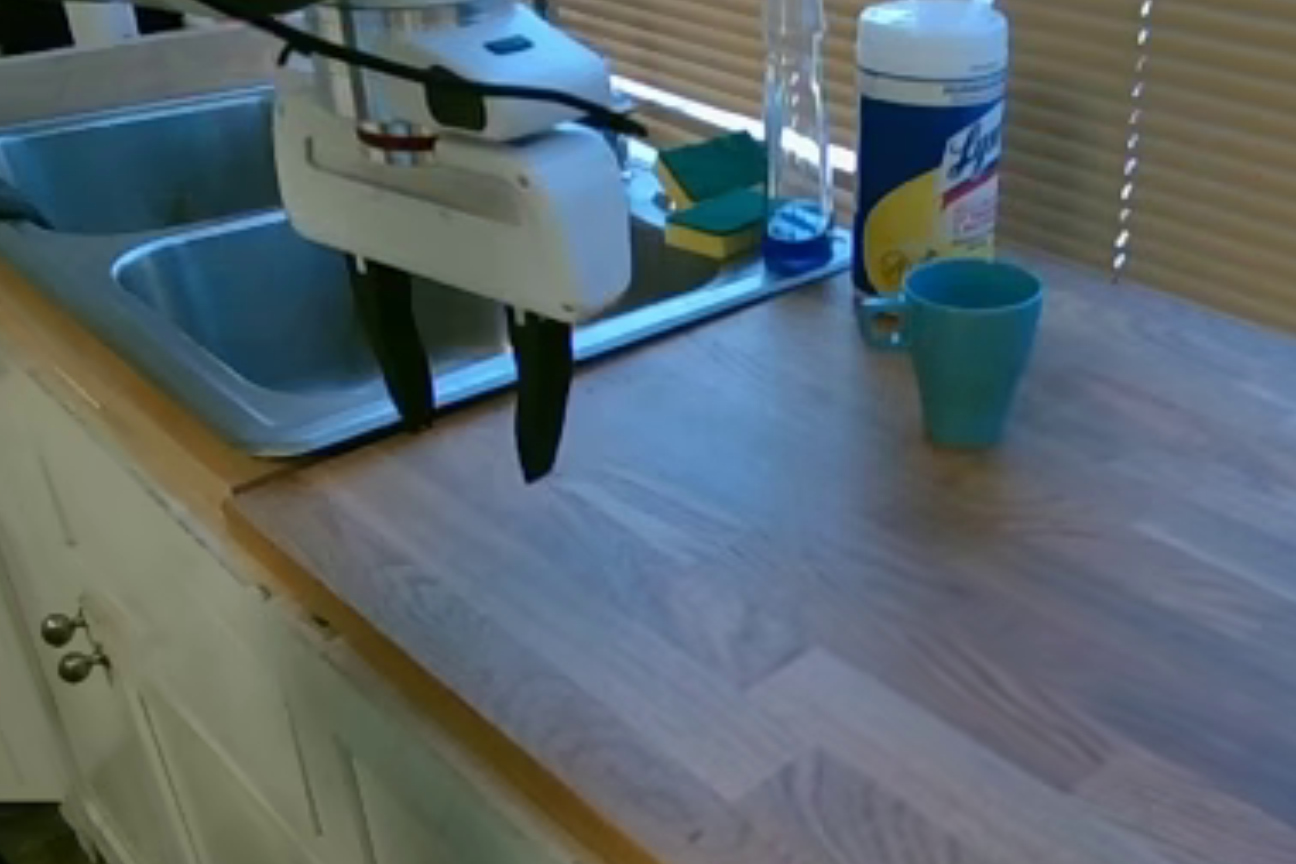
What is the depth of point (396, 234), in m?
0.614
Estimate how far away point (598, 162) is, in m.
0.556
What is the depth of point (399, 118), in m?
0.547
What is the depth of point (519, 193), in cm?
55.5
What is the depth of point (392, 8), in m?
0.529
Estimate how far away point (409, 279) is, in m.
0.662
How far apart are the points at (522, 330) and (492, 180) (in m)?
0.069
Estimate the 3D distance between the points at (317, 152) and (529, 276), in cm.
14.0
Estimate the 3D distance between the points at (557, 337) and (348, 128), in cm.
13.0
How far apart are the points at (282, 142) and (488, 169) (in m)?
0.143
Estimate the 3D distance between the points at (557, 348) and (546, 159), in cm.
10.4
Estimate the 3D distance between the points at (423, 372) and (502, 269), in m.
0.128
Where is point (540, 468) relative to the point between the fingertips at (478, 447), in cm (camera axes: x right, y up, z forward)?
3.7, -1.1, -2.9
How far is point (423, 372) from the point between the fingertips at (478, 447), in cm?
5.0
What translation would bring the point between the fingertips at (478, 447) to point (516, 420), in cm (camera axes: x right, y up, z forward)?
2.9, 1.1, -4.5
